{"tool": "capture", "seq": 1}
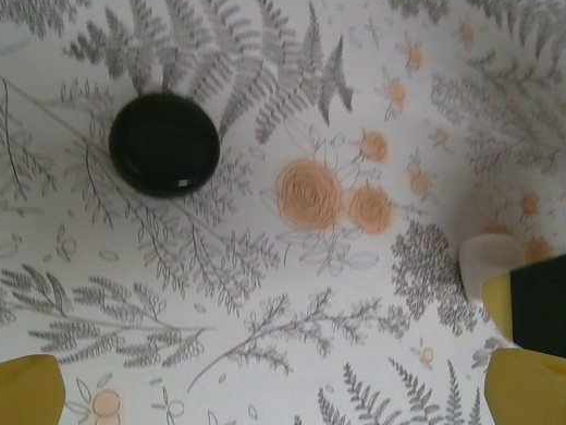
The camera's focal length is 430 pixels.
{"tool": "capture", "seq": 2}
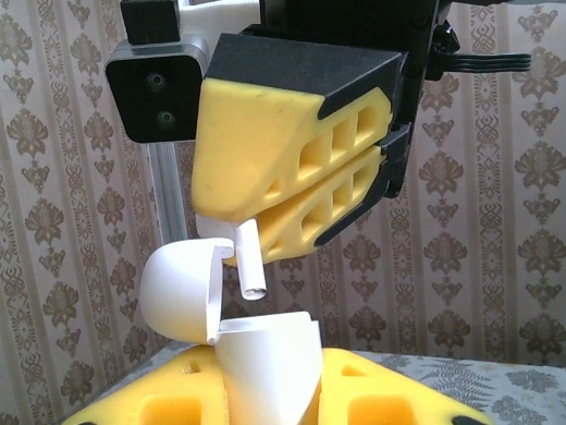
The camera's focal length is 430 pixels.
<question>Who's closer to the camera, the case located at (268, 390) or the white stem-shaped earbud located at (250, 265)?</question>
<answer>The case is nearer.</answer>
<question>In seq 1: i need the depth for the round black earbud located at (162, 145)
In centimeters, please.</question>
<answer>18.4cm from the camera.</answer>
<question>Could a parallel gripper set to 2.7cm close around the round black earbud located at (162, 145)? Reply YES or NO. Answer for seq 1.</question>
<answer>NO</answer>
